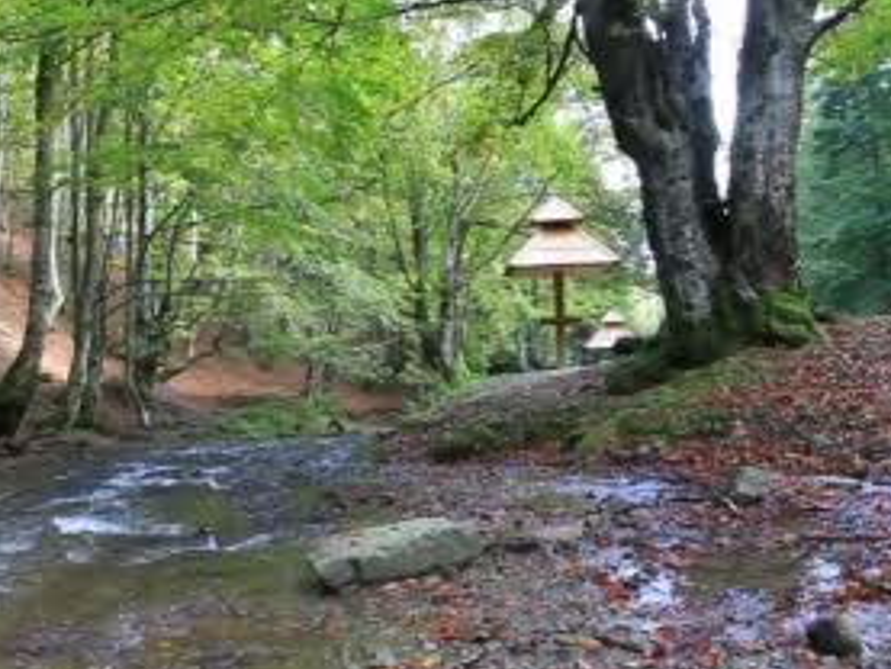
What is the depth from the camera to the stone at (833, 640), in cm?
337.5
